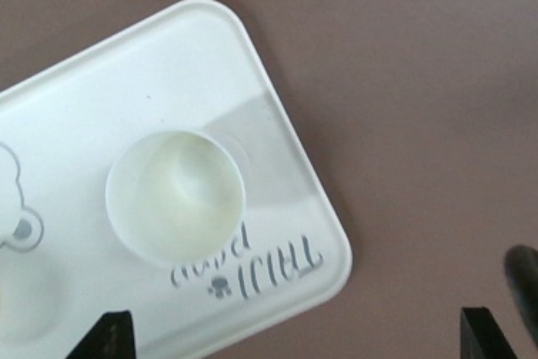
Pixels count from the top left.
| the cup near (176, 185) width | 9.0cm |
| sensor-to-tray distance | 38.3cm |
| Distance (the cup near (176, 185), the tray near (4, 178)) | 12.2cm |
